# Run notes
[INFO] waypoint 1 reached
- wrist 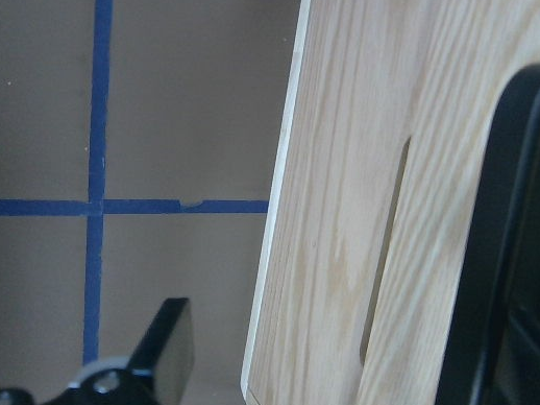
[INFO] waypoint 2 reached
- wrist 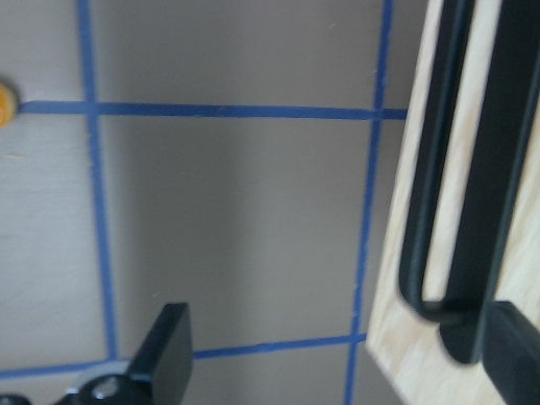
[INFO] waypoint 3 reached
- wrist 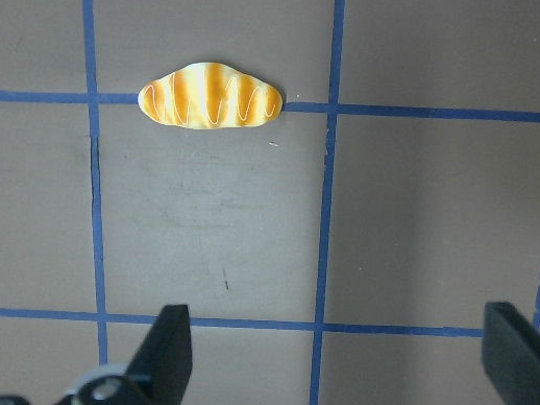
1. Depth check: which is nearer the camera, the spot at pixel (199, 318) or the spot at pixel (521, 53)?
spot at pixel (521, 53)
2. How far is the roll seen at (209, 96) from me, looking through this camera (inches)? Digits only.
18.3
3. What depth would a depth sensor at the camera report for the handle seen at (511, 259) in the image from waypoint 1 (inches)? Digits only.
5.0
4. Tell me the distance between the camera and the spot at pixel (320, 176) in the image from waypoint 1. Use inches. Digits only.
11.7
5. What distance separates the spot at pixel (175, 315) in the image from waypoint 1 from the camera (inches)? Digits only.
5.3
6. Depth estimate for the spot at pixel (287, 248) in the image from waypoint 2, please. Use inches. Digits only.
18.3
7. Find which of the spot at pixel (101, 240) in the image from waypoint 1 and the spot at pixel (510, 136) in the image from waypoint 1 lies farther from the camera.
spot at pixel (101, 240) in the image from waypoint 1
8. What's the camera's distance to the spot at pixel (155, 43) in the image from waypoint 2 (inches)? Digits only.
15.0
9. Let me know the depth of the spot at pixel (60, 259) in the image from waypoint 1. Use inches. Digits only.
12.7
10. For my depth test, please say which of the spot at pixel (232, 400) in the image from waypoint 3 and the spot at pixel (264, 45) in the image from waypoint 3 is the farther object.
spot at pixel (232, 400) in the image from waypoint 3
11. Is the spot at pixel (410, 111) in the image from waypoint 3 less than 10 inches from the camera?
no
